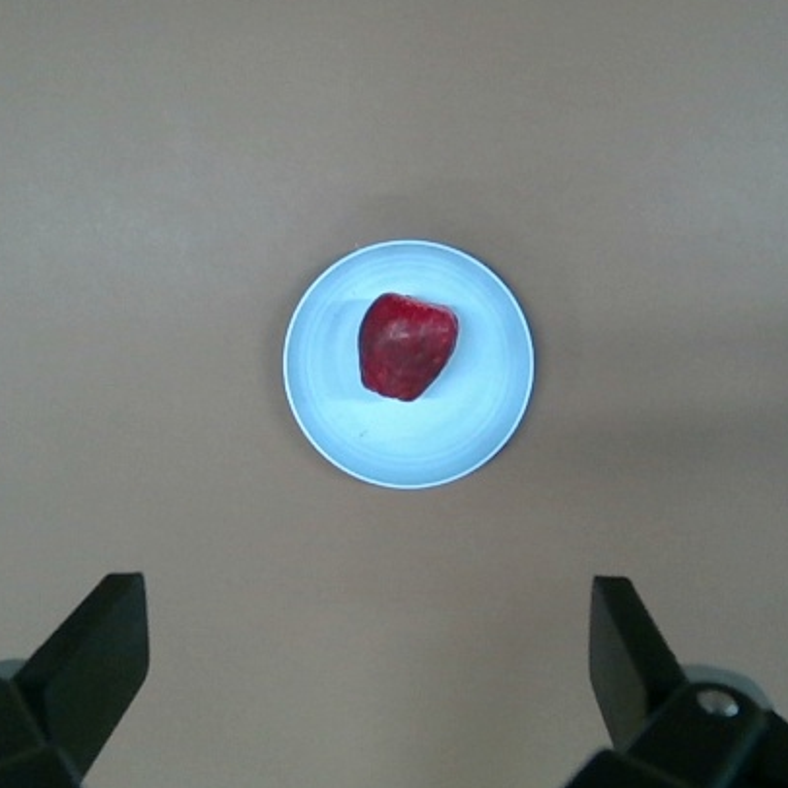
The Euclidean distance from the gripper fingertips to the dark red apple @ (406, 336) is 391 mm.
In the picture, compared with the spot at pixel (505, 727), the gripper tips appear higher.
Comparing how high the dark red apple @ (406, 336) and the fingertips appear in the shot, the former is higher.
